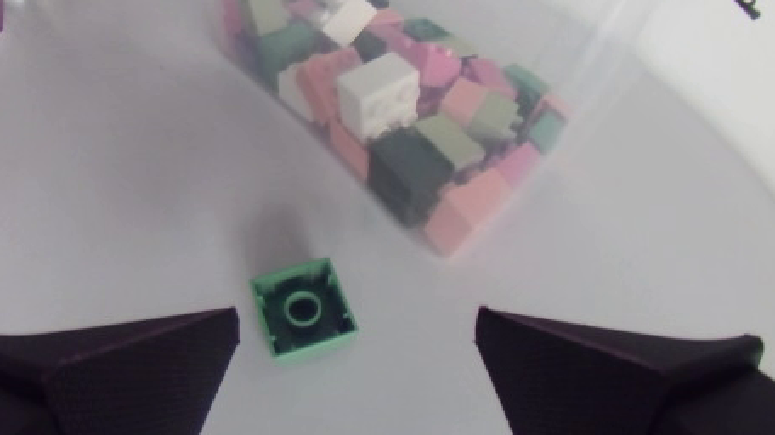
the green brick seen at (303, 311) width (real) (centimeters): 3.2
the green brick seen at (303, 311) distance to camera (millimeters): 138
